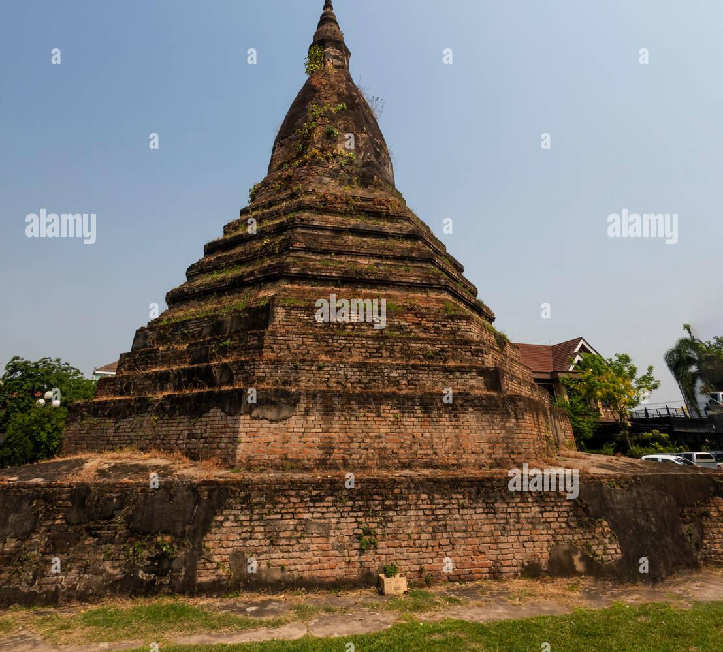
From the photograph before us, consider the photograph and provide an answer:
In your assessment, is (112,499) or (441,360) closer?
(112,499)

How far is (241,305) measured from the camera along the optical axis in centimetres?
996

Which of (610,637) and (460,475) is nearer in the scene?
(610,637)

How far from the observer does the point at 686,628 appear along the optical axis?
18.0ft

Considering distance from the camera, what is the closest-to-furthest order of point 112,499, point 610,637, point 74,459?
point 610,637
point 112,499
point 74,459

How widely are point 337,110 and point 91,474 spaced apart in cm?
1229

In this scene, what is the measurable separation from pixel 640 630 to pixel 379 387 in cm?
500

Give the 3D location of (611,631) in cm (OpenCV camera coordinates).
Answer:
(295, 361, 535)

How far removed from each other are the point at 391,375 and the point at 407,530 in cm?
284

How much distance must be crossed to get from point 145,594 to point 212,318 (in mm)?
5497

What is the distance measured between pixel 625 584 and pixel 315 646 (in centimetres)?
526

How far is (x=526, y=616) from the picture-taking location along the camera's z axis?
19.0ft

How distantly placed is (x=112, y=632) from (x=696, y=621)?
7.15 m

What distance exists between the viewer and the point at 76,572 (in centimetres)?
616

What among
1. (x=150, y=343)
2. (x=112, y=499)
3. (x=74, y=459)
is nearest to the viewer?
(x=112, y=499)

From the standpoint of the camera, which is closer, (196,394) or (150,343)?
(196,394)

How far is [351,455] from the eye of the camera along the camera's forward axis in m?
7.71

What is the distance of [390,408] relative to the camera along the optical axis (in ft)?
26.9

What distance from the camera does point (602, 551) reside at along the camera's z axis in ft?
24.2

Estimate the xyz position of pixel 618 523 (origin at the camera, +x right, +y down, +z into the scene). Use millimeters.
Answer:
(4290, 3307, 7636)

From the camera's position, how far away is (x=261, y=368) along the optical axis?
8272 mm

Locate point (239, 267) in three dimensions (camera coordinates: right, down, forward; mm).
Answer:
(-3027, -1448, 11310)

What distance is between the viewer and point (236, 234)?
12.3 meters
